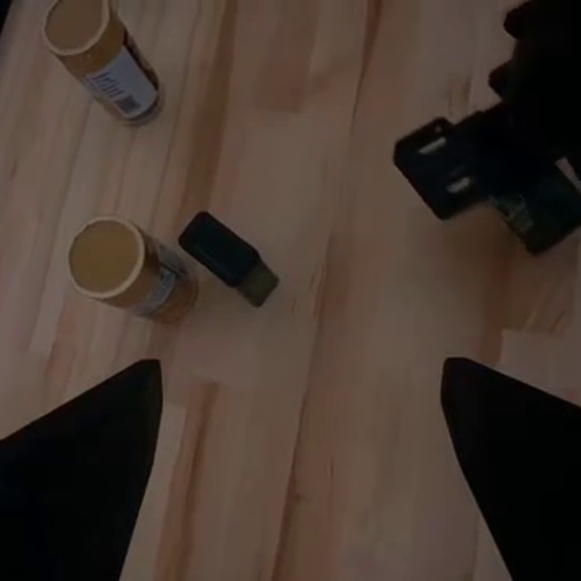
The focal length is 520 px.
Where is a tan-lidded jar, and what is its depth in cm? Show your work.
Position in the image: (131, 273)
Edges: (120, 307), (147, 236)
Size in the image = sqrt((147 - 120)**2 + (307 - 236)**2) = 76 px
True size ~ 5.3 cm
Depth = focal length * true size / size in the image = 520 * 5.3 / 76 = 36.3 cm
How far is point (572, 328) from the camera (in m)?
0.38
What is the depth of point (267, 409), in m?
0.42
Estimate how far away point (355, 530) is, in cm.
38.7
